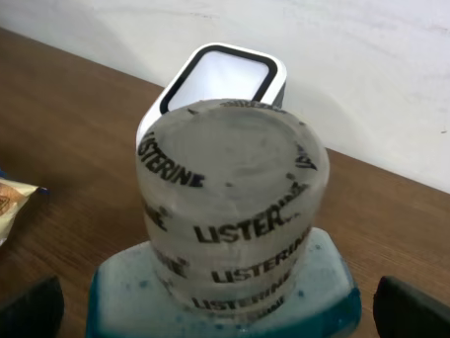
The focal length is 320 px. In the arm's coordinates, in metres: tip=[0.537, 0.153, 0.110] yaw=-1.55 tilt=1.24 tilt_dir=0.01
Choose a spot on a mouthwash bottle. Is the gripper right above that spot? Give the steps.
Mouthwash bottle: at (230, 196)
Spot straight below the gripper: (216, 291)
Gap right in the picture ≈ 0.002 m
Gap up in the picture ≈ -0.014 m (measured parallel to the ground, though from here the point appears above the landing spot)
Picture right, in the arm's axes = (cos(yaw), sin(yaw)) = (cos(-1.55), sin(-1.55)) = (0.021, -1.000)
Picture up, in the arm's axes = (-sin(yaw), cos(yaw)) = (1.000, 0.021)
Move = gap right · picture right + gap up · picture up = 0.002 · (0.021, -1.000) + (-0.014) · (1.000, 0.021) = (-0.014, -0.002) m
New position = tip + move = (0.537, 0.153) + (-0.014, -0.002) = (0.523, 0.151) m
Distance to move = √((-0.014)² + (-0.002)²) = 0.014 m
Lined up (within 0.02 m)? 0.014 < 0.02, so yes
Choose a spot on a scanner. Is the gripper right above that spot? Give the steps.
Scanner: at (222, 80)
Spot straight below the gripper: (216, 291)
Gap right in the picture ≈ 0.004 m
Gap up in the picture ≈ 0.200 m
Picture right, in the arm's axes = (cos(yaw), sin(yaw)) = (cos(-1.55), sin(-1.55)) = (0.021, -1.000)
Picture up, in the arm's axes = (-sin(yaw), cos(yaw)) = (1.000, 0.021)
Move = gap right · picture right + gap up · picture up = 0.004 · (0.021, -1.000) + 0.200 · (1.000, 0.021) = (0.200, 0.000) m
New position = tip + move = (0.537, 0.153) + (0.200, 0.000) = (0.737, 0.153) m
Distance to move = √(0.200² + 0.000²) = 0.200 m
Lined up (within 0.02 m)? 0.200 ≥ 0.02, so no
